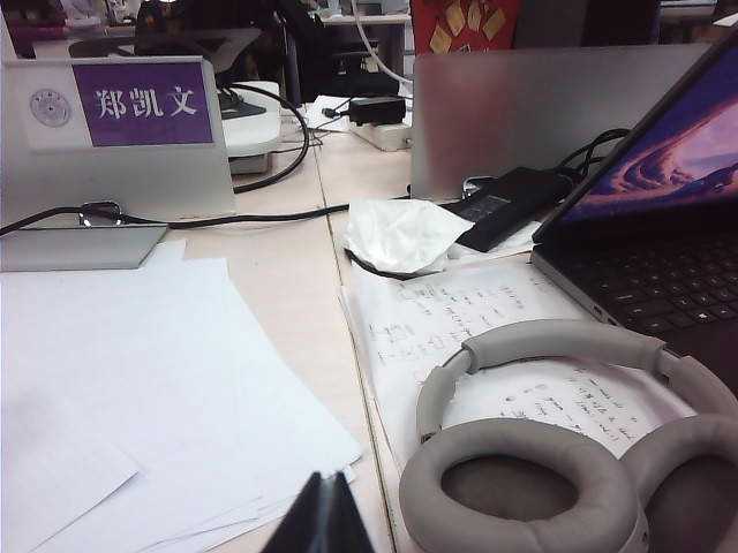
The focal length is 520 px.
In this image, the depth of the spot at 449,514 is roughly 0.205 metres.
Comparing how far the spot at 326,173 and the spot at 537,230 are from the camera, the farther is the spot at 326,173.
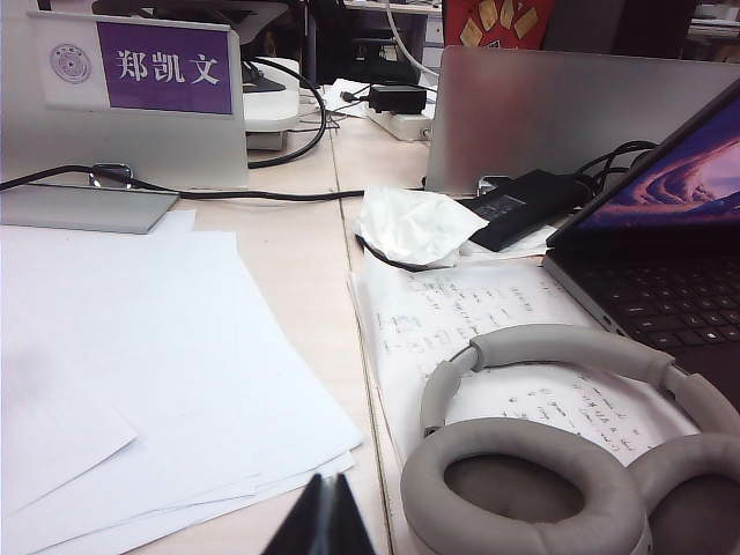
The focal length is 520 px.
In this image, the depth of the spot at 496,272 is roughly 0.474 metres.
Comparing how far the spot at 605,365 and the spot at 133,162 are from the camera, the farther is the spot at 133,162.
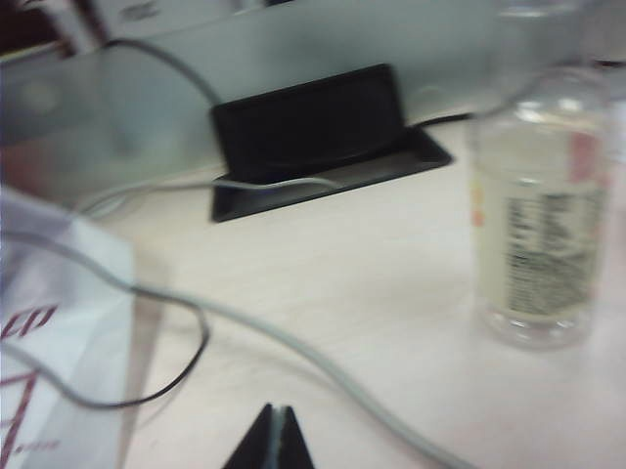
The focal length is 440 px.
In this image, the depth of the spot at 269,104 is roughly 0.528 metres.
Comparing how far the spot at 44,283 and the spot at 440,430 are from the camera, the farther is the spot at 44,283.
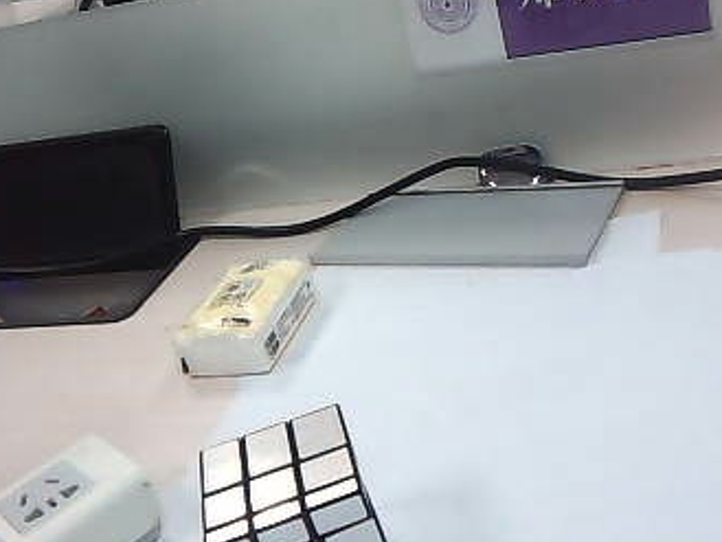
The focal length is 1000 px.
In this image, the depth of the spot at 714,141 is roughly 0.615 metres.
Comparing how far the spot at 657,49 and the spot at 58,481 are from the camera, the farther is the spot at 657,49.
